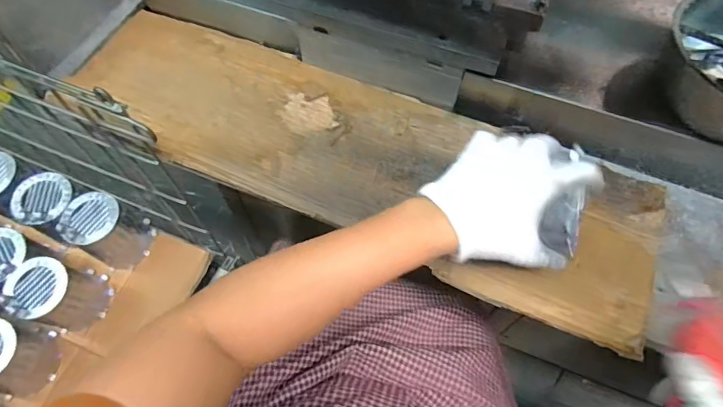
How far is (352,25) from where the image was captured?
55.4 centimetres

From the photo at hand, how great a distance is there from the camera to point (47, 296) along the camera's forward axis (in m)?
0.645

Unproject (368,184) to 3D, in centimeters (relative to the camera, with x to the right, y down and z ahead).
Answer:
(0.8, -2.3, 53.0)

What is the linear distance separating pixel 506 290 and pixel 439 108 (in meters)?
0.243

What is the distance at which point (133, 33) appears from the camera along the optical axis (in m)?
0.652

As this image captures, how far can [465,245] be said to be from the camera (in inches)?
15.17

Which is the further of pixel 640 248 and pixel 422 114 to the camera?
pixel 422 114

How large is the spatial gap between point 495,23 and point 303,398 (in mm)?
470

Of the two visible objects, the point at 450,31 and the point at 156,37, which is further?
the point at 156,37

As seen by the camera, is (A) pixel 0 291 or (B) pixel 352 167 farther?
(A) pixel 0 291

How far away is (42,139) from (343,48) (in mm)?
460

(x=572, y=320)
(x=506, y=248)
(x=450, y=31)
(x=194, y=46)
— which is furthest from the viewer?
(x=194, y=46)

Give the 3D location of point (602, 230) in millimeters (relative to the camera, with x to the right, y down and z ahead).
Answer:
(262, 29, 497)

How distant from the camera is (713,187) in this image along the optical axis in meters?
0.545

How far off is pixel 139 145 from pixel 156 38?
19.5 cm

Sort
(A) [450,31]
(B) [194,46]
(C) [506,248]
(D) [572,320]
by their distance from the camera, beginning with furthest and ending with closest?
(B) [194,46], (A) [450,31], (D) [572,320], (C) [506,248]

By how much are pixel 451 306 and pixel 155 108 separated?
0.484 metres

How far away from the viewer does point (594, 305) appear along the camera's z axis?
0.458m

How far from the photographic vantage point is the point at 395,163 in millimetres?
541

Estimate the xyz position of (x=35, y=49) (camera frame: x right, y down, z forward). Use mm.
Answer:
(-433, -205, 613)

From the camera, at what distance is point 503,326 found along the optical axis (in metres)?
1.005

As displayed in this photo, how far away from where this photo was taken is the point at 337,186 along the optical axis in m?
0.530

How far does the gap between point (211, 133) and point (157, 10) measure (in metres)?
0.269
